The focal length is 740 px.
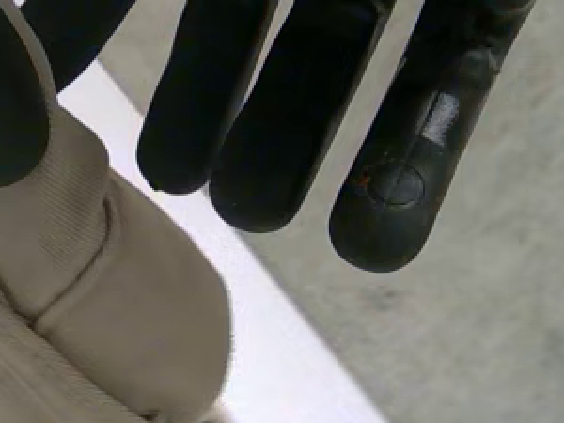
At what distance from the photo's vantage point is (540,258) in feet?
2.146

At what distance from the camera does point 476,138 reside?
667 mm

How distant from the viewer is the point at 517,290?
660 mm

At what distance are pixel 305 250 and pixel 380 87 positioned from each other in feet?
0.535

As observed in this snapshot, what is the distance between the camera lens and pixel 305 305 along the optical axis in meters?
0.717

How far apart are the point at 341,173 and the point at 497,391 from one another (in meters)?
0.233

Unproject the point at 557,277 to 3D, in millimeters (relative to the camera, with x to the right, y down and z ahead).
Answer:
(222, 55, 650)

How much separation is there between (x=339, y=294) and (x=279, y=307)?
2.35 inches

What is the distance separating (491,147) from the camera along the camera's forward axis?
2.177 feet

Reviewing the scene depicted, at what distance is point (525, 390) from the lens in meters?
0.661

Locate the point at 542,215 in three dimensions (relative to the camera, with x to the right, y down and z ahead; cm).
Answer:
(21.0, 0.4, 65.3)

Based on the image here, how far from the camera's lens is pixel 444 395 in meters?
0.681

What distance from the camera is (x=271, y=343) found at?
619 mm

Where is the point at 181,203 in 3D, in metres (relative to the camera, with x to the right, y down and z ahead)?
(-0.093, -0.007, 0.682)

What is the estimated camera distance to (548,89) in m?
0.648
